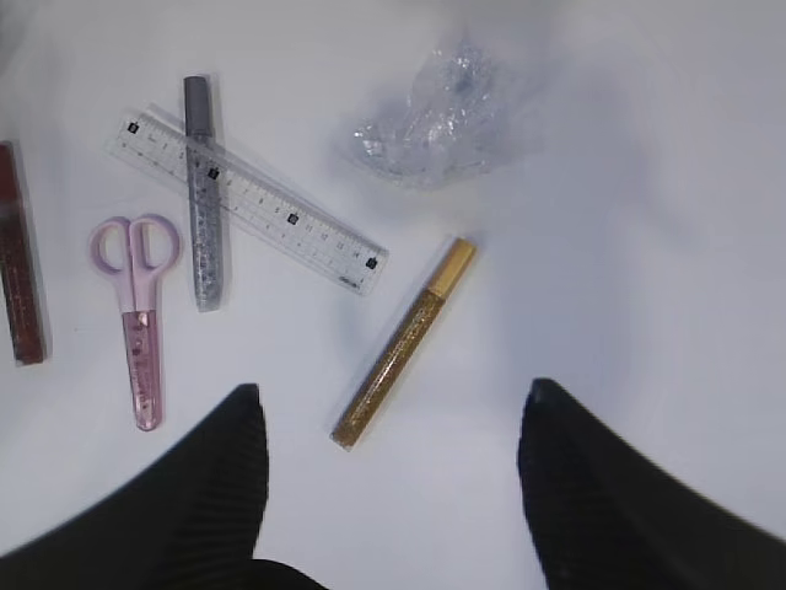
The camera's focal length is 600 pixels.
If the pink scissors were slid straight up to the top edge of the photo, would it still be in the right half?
No
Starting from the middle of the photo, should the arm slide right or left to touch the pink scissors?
Left
